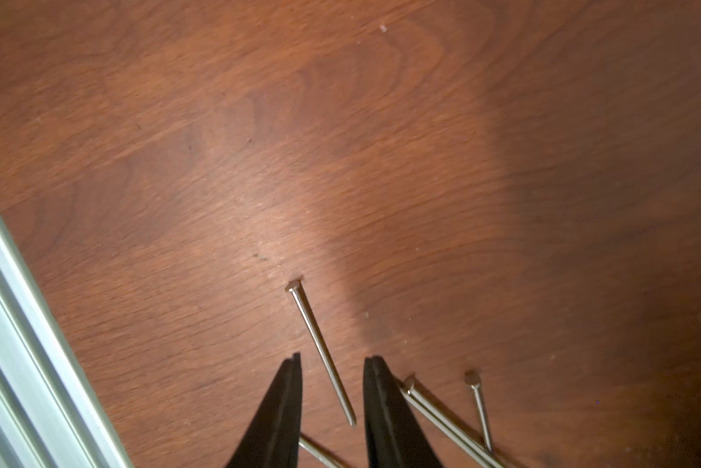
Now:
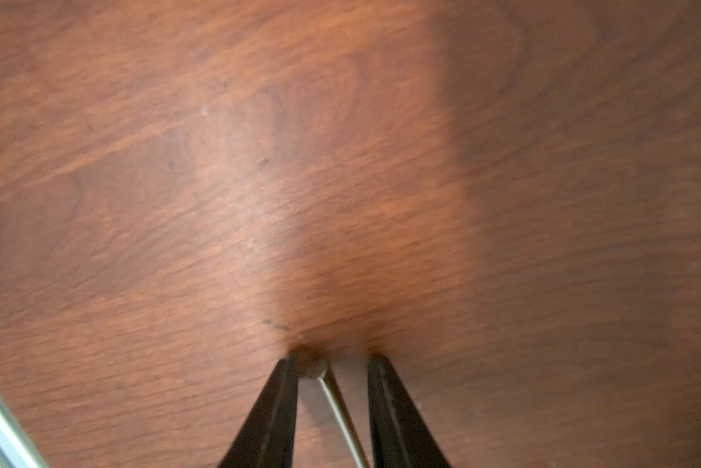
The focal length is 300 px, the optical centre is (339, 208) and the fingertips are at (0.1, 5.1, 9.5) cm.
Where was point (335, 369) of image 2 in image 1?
[306, 288]
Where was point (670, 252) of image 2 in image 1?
[518, 184]
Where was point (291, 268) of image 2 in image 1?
[270, 214]
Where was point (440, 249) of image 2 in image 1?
[367, 193]
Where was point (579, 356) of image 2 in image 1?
[473, 265]
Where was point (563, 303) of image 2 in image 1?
[454, 227]
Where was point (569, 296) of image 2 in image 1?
[458, 221]
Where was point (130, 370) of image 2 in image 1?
[159, 302]
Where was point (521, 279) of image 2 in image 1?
[423, 211]
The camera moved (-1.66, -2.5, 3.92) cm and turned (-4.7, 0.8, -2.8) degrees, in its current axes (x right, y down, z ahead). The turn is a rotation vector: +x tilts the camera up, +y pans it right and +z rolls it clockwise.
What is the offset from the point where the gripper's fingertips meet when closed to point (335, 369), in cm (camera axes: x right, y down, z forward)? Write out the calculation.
Match in image 1: (306, 288)
Lens distortion: small
Without the rotation = (306, 288) rotated by (4.7, -0.8, 2.8) degrees = (299, 261)
Shift in y = 261 - 369 = -108 px
Pixels from centre = 261 - 208 = 53 px
Depth = (focal length * move down - pixels from centre * move ahead) / shift = (300 * (-2.5) - 53 * 3.92) / (-108) = (-750 - 207.76) / (-108) = -957.76 / (-108) = 8.9 cm
Right of the camera ~ -0.1 cm
Down from the camera ~ 4.4 cm
From the fingertips = (right, down, depth) - fingertips = (-0.1, 4.4, 8.9) - (0.1, 5.1, 9.5) = (-0.2, -0.7, -0.6) cm
Between the fingers? yes
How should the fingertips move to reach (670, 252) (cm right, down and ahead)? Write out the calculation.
Match in image 1: (518, 184)
Lens distortion: small
Without the rotation = (518, 184) rotated by (4.7, -0.8, 2.8) degrees = (515, 168)
Shift in x = 515 - 670 = -155 px
Pixels from centre = 515 - 339 = 176 px
Depth = (focal length * move right - pixels from centre * move ahead) / shift = (300 * (-1.66) - 176 * 3.92) / (-155) = (-498 - 689.92) / (-155) = -1187.92 / (-155) = 7.7 cm
Right of the camera = (x - centre x) * depth / focal length = (670 - 339) * 7.7 / 300 = 8.5 cm
Down from the camera = (y - centre y) * depth / focal length = (252 - 208) * 7.7 / 300 = 1.1 cm
From the fingertips = (right, down, depth) - fingertips = (8.5, 1.1, 7.7) - (0.1, 5.1, 9.5) = (8.4, -4.0, -1.8) cm
Between the fingers? no
